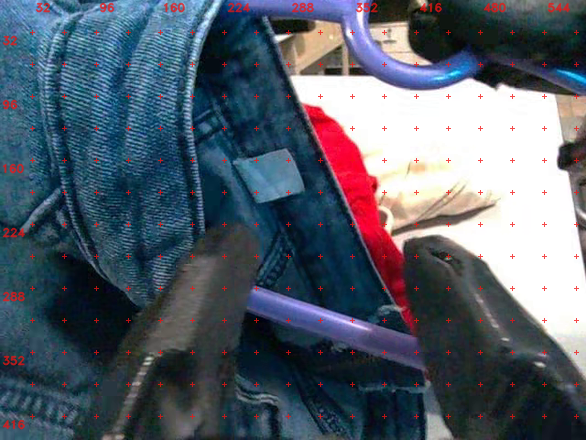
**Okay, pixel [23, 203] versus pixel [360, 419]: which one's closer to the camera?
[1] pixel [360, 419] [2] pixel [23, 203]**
[2] pixel [23, 203]

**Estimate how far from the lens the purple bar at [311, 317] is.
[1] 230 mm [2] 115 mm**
[2] 115 mm

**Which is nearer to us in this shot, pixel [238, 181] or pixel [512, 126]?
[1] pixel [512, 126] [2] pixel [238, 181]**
[2] pixel [238, 181]

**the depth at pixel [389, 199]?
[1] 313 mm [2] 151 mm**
[1] 313 mm

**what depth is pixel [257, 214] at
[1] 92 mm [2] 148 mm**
[2] 148 mm

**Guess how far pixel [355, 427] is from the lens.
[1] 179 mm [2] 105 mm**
[1] 179 mm

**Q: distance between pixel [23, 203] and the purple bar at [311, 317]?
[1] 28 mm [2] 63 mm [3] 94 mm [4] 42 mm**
[3] 94 mm

